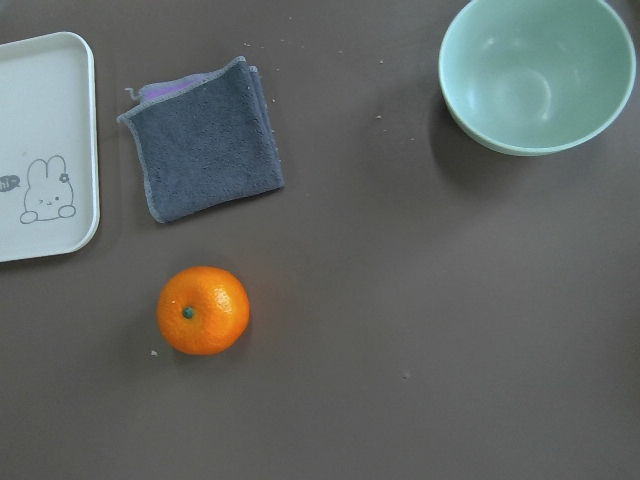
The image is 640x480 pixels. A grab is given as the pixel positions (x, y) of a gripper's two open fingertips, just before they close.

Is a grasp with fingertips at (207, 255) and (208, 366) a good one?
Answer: Yes

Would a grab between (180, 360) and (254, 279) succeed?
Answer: Yes

